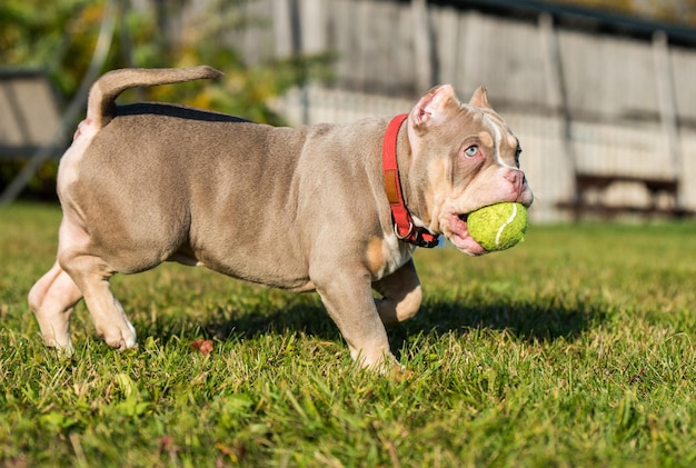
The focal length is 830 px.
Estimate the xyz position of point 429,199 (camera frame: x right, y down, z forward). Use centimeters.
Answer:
(33, -14, 333)

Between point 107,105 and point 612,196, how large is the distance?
52.8ft

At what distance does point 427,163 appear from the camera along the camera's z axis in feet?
10.9

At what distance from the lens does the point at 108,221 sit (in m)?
3.38

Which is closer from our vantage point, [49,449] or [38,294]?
[49,449]

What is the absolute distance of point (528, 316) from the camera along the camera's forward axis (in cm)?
459

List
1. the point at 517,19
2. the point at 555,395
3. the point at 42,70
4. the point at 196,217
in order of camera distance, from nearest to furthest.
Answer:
the point at 555,395
the point at 196,217
the point at 42,70
the point at 517,19

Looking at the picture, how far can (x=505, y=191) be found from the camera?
10.4 feet

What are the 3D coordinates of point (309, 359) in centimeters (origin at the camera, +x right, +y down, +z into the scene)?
(-16, 52, 345)

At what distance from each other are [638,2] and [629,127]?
48.1 feet

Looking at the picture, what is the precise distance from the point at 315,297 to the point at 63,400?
99.4 inches

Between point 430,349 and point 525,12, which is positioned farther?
point 525,12

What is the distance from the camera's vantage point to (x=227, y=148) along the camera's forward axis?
11.6ft

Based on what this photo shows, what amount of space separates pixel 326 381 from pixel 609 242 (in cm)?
903

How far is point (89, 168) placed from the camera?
3.37 metres

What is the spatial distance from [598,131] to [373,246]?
15.5m

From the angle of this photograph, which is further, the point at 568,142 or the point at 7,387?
the point at 568,142

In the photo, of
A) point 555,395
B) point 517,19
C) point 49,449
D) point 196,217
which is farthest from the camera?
point 517,19

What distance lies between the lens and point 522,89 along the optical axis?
17078mm

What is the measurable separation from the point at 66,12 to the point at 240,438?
14.2 m

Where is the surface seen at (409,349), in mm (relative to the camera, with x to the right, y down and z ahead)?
(273, 511, 3674)

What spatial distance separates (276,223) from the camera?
139 inches

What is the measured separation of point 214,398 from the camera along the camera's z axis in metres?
2.89
